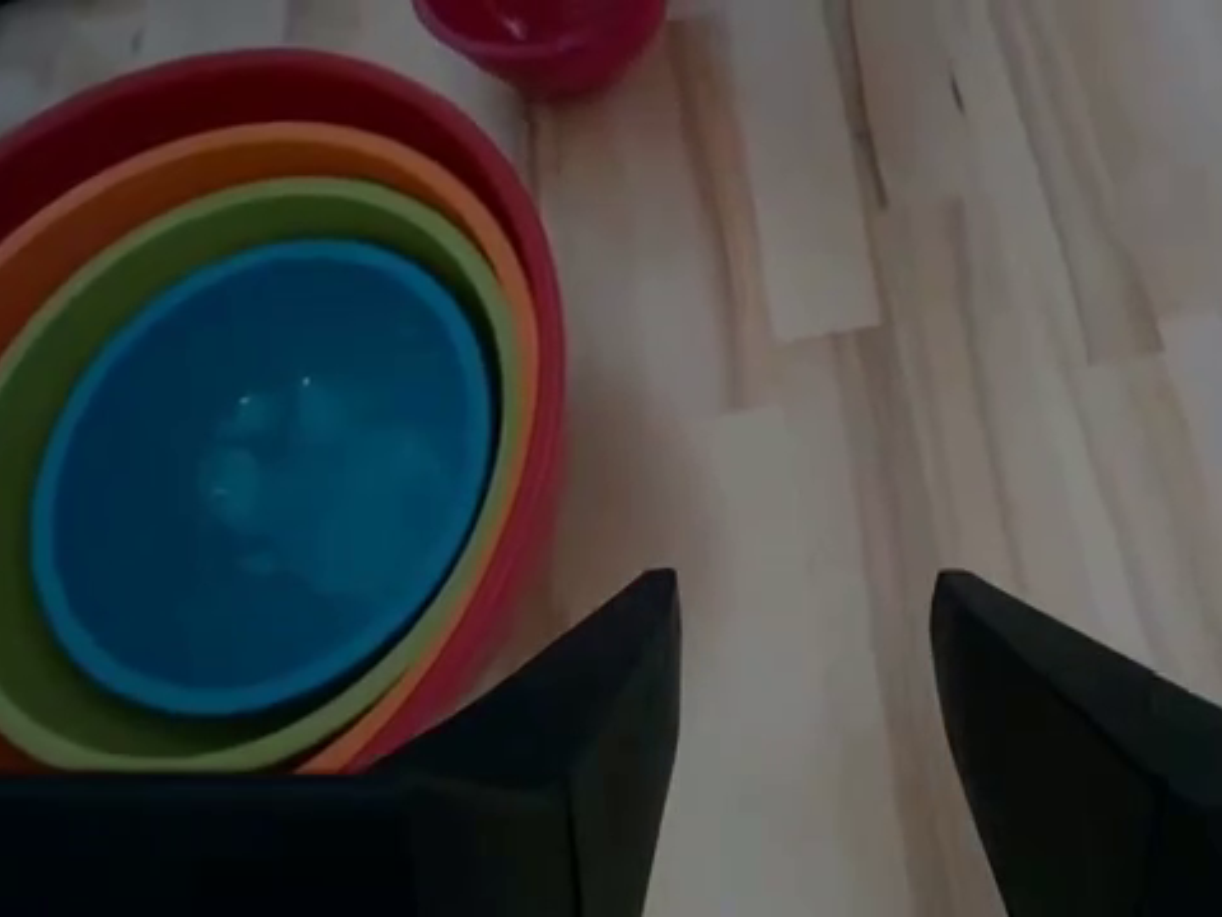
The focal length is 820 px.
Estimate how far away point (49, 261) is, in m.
0.275
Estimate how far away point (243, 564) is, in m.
0.285
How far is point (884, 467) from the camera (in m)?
0.300
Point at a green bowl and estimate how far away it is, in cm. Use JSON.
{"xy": [72, 727], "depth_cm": 23.4}
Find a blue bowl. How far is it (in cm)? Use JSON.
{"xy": [266, 472], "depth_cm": 29.7}
